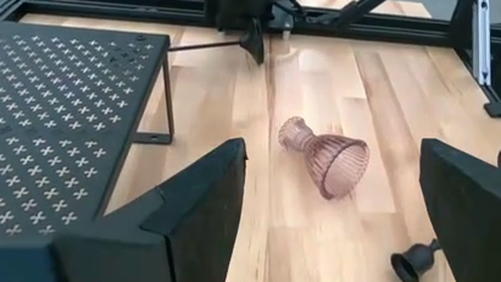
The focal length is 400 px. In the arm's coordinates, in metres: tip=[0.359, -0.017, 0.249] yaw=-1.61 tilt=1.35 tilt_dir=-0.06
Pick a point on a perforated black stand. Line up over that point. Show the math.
Perforated black stand: pixel (5, 125)
Going straight down, the gripper lands: below the picture
Error right in the picture: about -0.191 m
Error up in the picture: about 0.119 m
Picture right, in the arm's axes = (cos(yaw), sin(yaw)) = (cos(-1.61), sin(-1.61)) = (-0.039, -0.999)
Picture up, in the arm's axes = (-sin(yaw), cos(yaw)) = (0.999, -0.039)
Move = error right * picture right + error up * picture up = -0.191 * (-0.039, -0.999) + 0.119 * (0.999, -0.039) = (0.126, 0.186) m
Target = tip + move = (0.359, -0.017) + (0.126, 0.186) = (0.485, 0.169) m
Length of the move = sqrt(0.126^2 + 0.186^2) = 0.225 m
Already lined up (within 0.02 m)? 0.225 >= 0.02, so no
